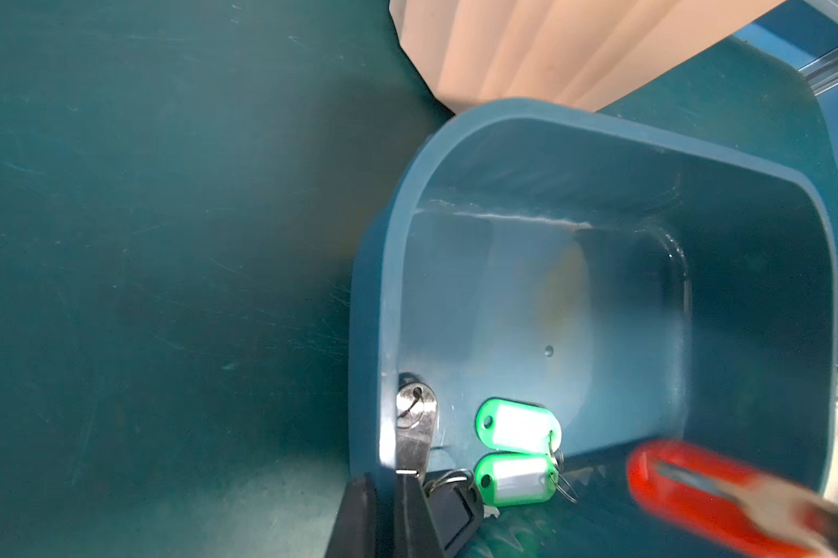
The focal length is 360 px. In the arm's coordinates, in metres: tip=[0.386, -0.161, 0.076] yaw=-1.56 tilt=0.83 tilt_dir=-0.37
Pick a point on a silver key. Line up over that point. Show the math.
Silver key: at (413, 423)
Going straight down, the gripper lands at: (330, 441)
Gap right in the picture ≈ 0.034 m
Gap up in the picture ≈ 0.007 m
Picture right, in the arm's axes = (cos(yaw), sin(yaw)) = (cos(-1.56), sin(-1.56)) = (0.011, -1.000)
Picture up, in the arm's axes = (-sin(yaw), cos(yaw)) = (1.000, 0.011)
Move = gap right × picture right + gap up × picture up = 0.034 × (0.011, -1.000) + 0.007 × (1.000, 0.011) = (0.007, -0.034) m
Target = tip + move = (0.386, -0.161) + (0.007, -0.034) = (0.393, -0.195) m
Distance to move = √(0.007² + (-0.034)²) = 0.035 m
Lined up before the move (within 0.02 m)? 0.035 ≥ 0.02, so no
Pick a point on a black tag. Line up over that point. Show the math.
Black tag: at (454, 505)
Going straight down, the gripper lands at: (330, 441)
Gap right in the picture ≈ 0.057 m
Gap up in the picture ≈ -0.027 m
Picture right, in the arm's axes = (cos(yaw), sin(yaw)) = (cos(-1.56), sin(-1.56)) = (0.011, -1.000)
Picture up, in the arm's axes = (-sin(yaw), cos(yaw)) = (1.000, 0.011)
Move = gap right × picture right + gap up × picture up = 0.057 × (0.011, -1.000) + (-0.027) × (1.000, 0.011) = (-0.026, -0.057) m
Target = tip + move = (0.386, -0.161) + (-0.026, -0.057) = (0.360, -0.218) m
Distance to move = √((-0.026)² + (-0.057)²) = 0.063 m
Lined up before the move (within 0.02 m)? 0.063 ≥ 0.02, so no
